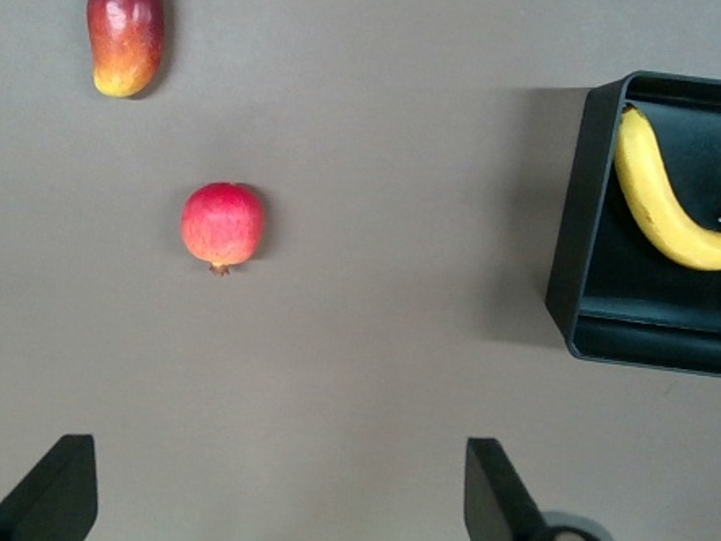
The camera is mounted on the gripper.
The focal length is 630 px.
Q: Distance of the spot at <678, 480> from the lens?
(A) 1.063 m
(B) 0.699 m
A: B
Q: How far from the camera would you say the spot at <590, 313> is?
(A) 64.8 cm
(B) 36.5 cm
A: A
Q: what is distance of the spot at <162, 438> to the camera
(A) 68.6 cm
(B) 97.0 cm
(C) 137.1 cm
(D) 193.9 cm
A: A
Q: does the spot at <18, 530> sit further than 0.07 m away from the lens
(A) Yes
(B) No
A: A
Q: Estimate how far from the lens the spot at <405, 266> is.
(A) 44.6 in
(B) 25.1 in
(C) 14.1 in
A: B
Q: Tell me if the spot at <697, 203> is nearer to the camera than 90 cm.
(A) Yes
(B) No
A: A
